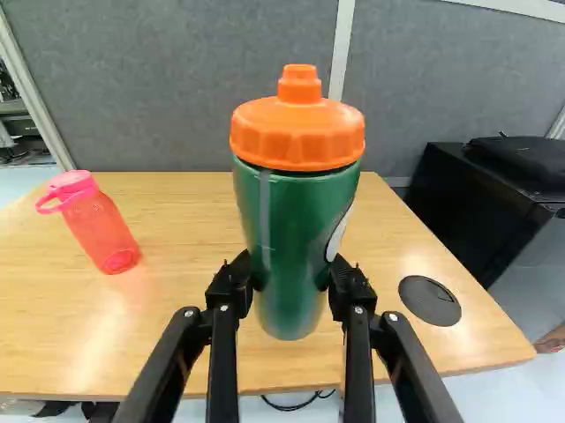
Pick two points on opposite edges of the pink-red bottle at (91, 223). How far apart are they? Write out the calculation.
Actual size ≈ 7.1 cm
Endpoints: (77, 239), (112, 202)
Size in pixels = √((112 − 77)² + (239 − 202)²) = 51 px
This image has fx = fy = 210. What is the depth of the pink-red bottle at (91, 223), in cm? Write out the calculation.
Depth = focal length × actual size ÷ size in pixels = 210 × 7.1 ÷ 51 = 29.2 cm
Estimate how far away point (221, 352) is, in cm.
10.0
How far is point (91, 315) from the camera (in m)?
0.295
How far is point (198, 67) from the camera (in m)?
0.557
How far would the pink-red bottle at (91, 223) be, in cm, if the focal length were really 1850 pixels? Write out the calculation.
Depth = focal length × actual size ÷ size in pixels = 1850 × 7.1 ÷ 51 = 257.5 cm
